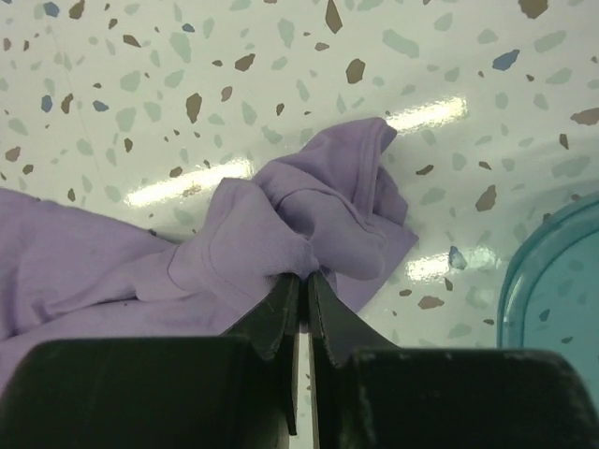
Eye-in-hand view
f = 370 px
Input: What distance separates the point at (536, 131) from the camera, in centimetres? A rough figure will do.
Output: It's about 28 centimetres away.
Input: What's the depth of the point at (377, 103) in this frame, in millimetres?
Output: 291 millimetres from the camera.
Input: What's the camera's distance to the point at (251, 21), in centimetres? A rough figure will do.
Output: Looks like 30 centimetres.
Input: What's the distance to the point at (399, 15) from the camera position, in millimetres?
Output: The depth is 276 millimetres.
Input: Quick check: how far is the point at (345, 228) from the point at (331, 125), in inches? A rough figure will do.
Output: That's roughly 6 inches.
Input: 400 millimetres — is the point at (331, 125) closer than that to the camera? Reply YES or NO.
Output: YES
